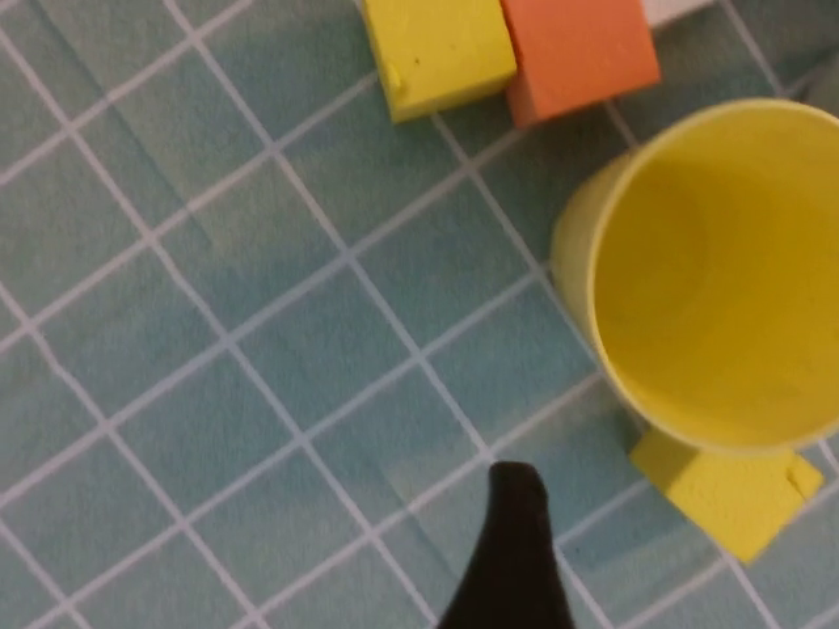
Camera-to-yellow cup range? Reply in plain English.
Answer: It's about 26.0 centimetres away.
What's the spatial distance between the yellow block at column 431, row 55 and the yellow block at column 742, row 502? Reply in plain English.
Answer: They're about 15.6 centimetres apart.
